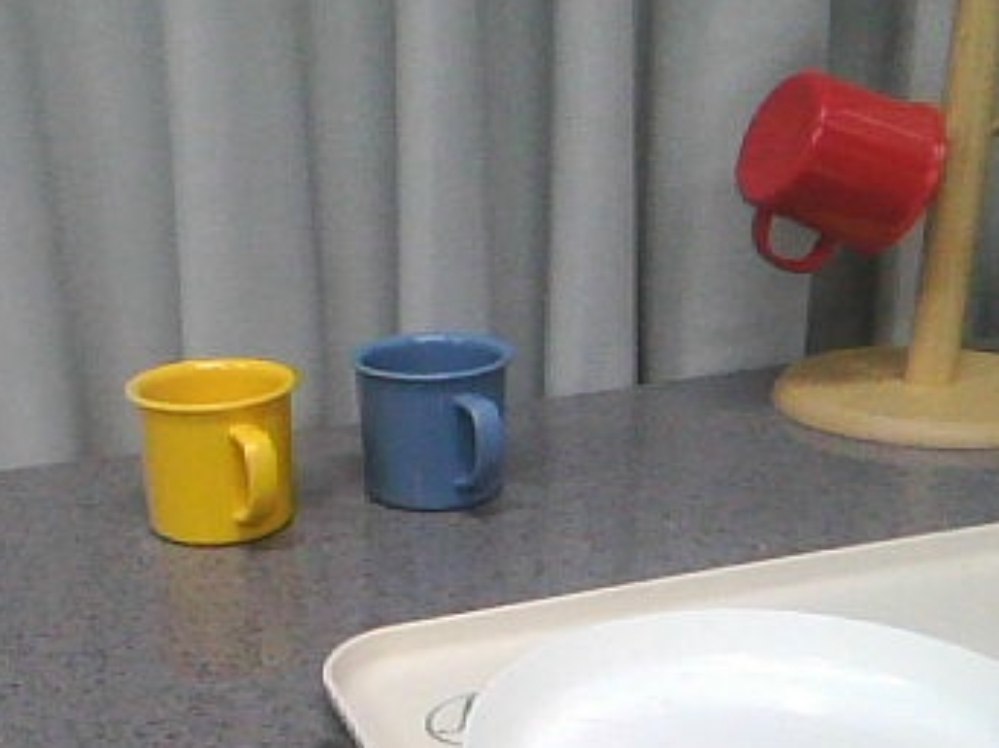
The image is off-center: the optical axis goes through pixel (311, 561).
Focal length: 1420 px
Operator: From the gripper camera's point of view, where exactly is the red mug? Please answer with x, y, z in m using the axes x right, y down, z forward.
Robot: (0.248, -0.188, 0.671)
Operator: Along the camera axes (x right, y down, z forward), how far is the wooden mug tree from the camera in each direction? Give signed values in m.
Robot: (0.328, -0.089, 0.757)
